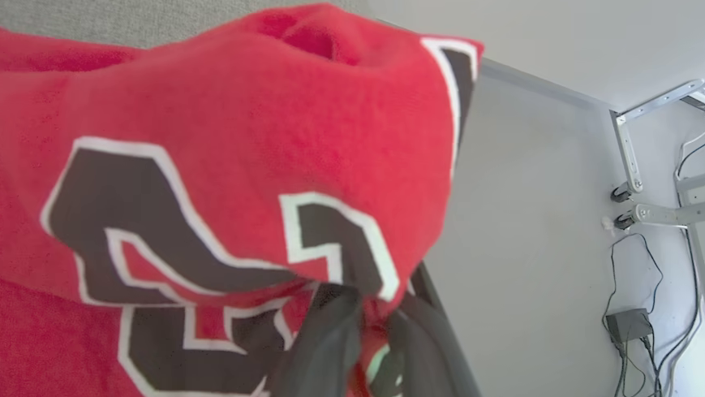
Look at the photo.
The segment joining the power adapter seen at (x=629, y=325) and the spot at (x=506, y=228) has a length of 306 mm.
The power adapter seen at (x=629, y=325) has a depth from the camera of 747 mm.
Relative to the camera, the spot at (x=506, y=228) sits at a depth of 726 mm.
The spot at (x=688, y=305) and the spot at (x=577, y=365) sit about 405 mm from each other.
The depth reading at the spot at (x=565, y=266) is 736 mm.
